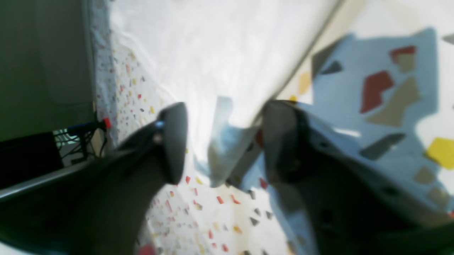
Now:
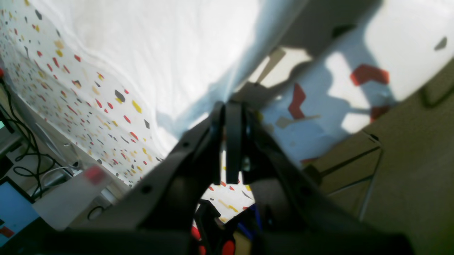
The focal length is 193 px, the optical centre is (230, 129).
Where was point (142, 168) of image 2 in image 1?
out of view
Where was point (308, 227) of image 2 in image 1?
on the gripper
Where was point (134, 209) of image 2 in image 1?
on the gripper
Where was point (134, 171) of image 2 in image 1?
out of view
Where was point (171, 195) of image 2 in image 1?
on the gripper
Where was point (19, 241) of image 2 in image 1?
out of view
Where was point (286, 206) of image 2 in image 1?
on the gripper
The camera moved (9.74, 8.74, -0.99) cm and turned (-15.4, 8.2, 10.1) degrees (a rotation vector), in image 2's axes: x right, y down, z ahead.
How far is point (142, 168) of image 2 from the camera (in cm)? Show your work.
Same point in image 1: out of view, so can't triangulate
Depth by eye ≈ 30.3 cm
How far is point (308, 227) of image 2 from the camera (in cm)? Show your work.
Same point in image 1: it moves with the camera, so can't triangulate
Depth by eye ≈ 5.2 cm
